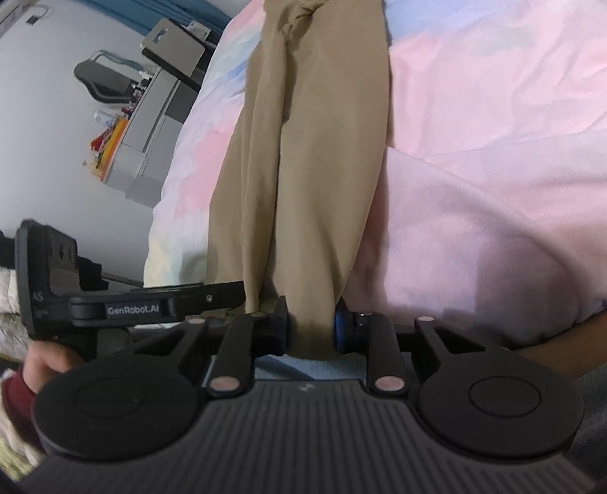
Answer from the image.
Looking at the spot at pixel x=167, y=26 and the spot at pixel x=424, y=245, the one further back is the spot at pixel x=167, y=26.
By my estimate, the spot at pixel x=397, y=183 is 161 millimetres from the camera.
Between the spot at pixel x=536, y=322 and the spot at pixel x=515, y=63, the one more in the foreground is the spot at pixel x=536, y=322.
